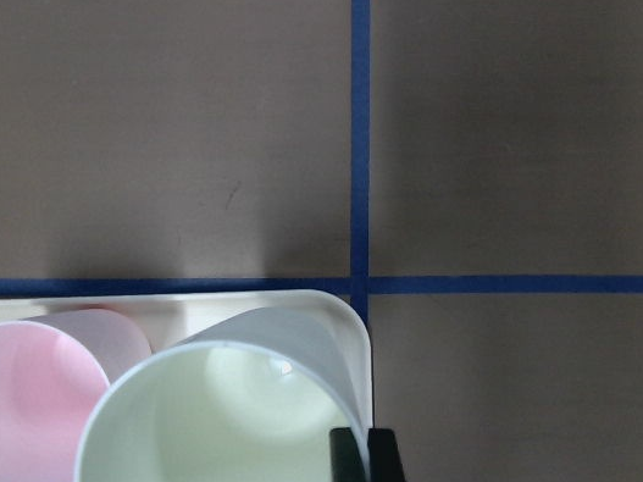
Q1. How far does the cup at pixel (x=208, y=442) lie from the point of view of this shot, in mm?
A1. Estimated at 208 mm.

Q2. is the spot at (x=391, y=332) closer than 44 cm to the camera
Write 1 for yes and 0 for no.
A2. 1

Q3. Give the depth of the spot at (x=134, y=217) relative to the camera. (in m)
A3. It's roughly 0.314 m from the lens.

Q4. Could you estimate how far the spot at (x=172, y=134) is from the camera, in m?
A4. I'd say 0.310 m.

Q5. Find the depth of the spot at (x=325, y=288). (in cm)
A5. Estimated at 31.5 cm.

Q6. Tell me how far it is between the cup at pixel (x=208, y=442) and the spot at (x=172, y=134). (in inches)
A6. Roughly 6.7 in in a straight line.

